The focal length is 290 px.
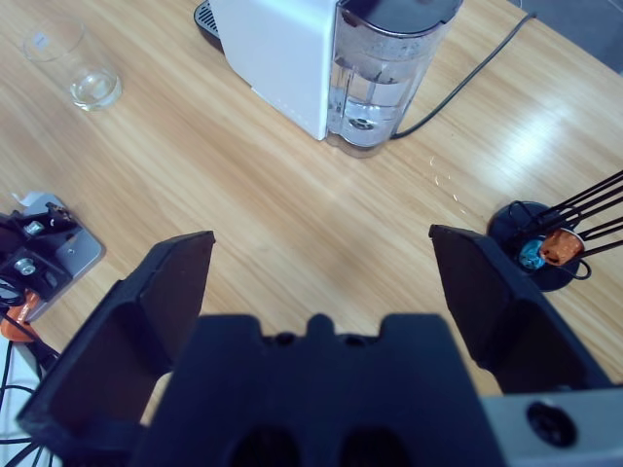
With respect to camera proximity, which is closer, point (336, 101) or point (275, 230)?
point (336, 101)

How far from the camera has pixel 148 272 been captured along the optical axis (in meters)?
0.080

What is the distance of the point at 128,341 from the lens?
71 millimetres

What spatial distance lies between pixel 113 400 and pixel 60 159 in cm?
42.6

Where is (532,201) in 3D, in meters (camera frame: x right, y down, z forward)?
(0.269, -0.057, 0.363)

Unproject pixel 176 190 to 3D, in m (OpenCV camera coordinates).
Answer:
(-0.173, -0.069, 0.350)

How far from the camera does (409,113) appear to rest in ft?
1.292

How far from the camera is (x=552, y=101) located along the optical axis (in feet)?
1.339

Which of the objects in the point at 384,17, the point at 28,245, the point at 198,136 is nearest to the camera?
the point at 384,17

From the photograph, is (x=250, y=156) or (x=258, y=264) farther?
(x=250, y=156)

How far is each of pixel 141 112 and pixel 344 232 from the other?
12.21 inches

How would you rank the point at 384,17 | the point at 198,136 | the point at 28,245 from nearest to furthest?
the point at 384,17 < the point at 28,245 < the point at 198,136

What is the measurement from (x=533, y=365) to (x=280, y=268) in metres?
0.277

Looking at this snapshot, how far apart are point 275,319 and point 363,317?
0.314 ft

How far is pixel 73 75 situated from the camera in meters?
0.327

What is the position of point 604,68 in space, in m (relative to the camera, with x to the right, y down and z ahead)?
(0.448, -0.281, 0.431)

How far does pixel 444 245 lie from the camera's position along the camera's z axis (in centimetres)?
11.0

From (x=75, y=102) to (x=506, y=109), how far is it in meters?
0.579

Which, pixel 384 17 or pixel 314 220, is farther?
pixel 314 220

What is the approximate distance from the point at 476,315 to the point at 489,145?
380 millimetres

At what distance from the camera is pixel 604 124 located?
0.401 meters

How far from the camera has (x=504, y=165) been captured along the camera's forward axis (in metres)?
0.376

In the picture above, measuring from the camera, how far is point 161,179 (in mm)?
353
